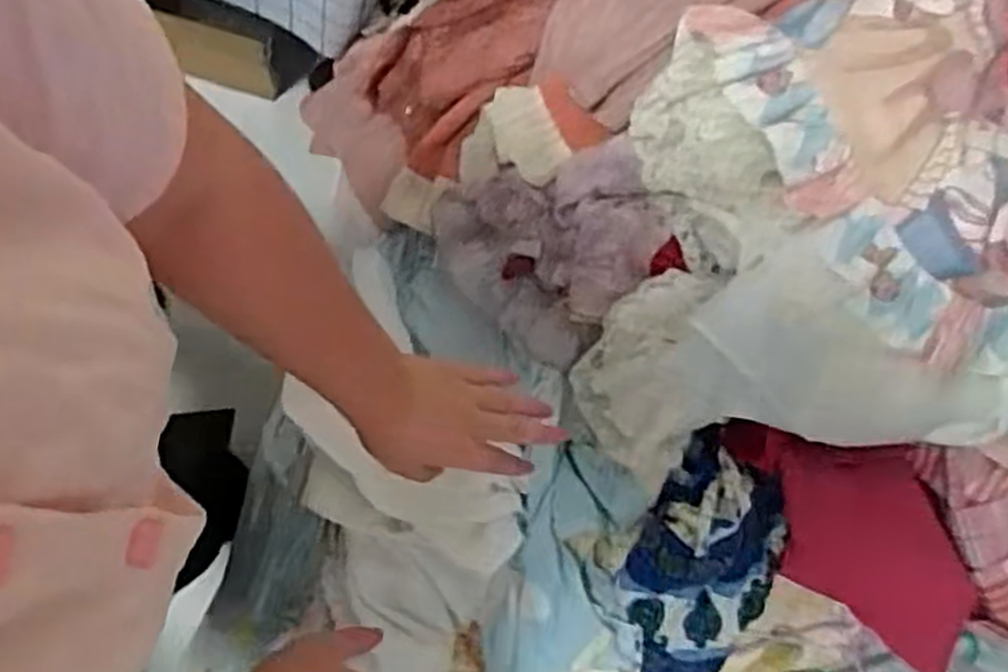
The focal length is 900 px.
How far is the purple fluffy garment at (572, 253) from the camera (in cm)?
77.5
